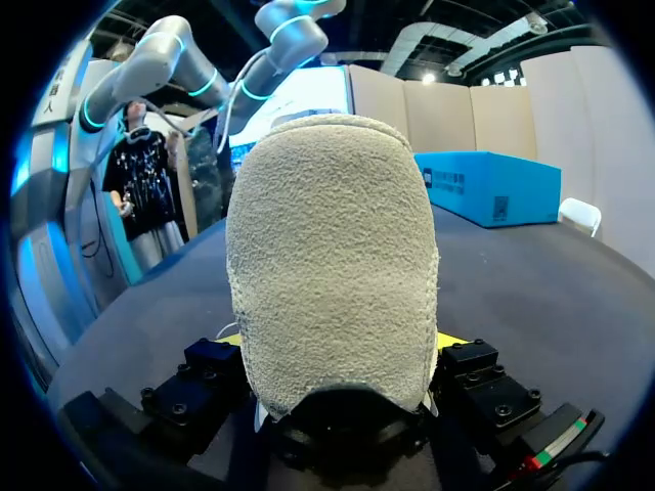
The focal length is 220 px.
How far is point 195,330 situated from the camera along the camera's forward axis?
0.153 metres

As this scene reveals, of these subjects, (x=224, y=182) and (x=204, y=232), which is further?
(x=224, y=182)

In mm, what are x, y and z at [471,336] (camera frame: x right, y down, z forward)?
(94, 62, 128)

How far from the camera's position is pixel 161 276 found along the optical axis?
0.857 ft

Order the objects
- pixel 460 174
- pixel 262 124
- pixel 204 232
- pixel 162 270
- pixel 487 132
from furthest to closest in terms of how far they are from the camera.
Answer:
1. pixel 487 132
2. pixel 262 124
3. pixel 204 232
4. pixel 460 174
5. pixel 162 270

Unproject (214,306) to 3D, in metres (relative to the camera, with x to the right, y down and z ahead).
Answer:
(-0.132, 0.057, 0.190)

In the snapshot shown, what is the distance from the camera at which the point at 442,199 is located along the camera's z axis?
1.579 feet

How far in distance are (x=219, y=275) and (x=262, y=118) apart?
174.9 centimetres

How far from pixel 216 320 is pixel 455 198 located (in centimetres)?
48.3

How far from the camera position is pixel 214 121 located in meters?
1.726

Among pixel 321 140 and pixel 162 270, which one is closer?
pixel 321 140

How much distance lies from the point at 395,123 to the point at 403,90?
47.2cm

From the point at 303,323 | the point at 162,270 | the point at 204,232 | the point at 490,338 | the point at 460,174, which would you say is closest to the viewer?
the point at 303,323

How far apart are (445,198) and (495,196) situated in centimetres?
16.1

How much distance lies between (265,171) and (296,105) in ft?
6.186

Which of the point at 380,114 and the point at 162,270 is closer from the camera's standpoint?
the point at 162,270

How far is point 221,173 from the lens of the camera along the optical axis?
1.886 meters

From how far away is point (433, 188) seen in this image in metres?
0.523

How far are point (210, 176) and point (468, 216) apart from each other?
94.36 inches

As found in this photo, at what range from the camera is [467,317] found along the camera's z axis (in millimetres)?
147

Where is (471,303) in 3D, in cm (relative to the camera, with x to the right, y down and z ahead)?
(11.3, 4.5, 16.1)

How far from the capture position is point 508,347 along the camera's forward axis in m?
0.108

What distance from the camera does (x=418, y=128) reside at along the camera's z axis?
1933 millimetres
